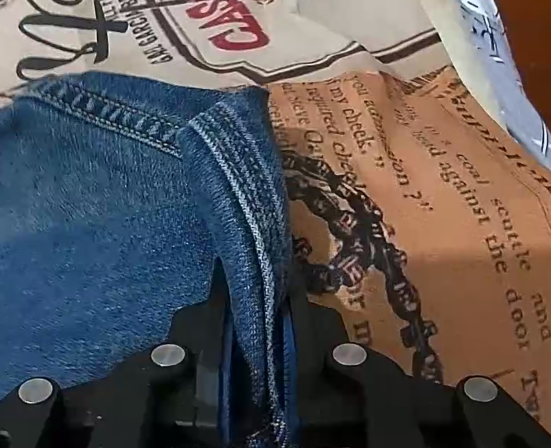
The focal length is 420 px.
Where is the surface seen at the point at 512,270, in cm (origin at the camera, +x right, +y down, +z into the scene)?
(8.3, 1.9, 13.3)

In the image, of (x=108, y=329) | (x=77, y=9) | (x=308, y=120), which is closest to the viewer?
(x=108, y=329)

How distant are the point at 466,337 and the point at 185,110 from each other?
0.375ft

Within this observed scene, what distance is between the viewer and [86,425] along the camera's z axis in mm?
65

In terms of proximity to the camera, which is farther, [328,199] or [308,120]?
[308,120]

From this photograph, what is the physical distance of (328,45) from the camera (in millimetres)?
221

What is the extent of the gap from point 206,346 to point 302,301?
0.03 m

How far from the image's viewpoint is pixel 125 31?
0.25 m

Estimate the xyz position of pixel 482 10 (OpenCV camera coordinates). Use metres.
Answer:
(0.208, -0.201, 0.343)

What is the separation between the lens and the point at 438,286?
0.422 ft

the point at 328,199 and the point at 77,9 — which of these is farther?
the point at 77,9

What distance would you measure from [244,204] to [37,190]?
0.262 ft

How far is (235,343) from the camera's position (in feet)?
0.30

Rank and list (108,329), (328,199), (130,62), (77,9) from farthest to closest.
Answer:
1. (77,9)
2. (130,62)
3. (328,199)
4. (108,329)

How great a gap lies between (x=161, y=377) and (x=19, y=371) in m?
0.07

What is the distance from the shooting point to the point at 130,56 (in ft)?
0.76

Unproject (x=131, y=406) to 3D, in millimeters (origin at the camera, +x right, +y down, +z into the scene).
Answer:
(-24, 32, 66)

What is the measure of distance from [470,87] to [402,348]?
0.19 m

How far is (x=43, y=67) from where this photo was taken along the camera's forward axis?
8.97 inches

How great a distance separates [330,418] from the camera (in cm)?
7.0

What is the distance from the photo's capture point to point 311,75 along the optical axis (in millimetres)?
205

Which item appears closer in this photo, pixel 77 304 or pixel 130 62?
pixel 77 304

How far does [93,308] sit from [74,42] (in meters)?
0.21
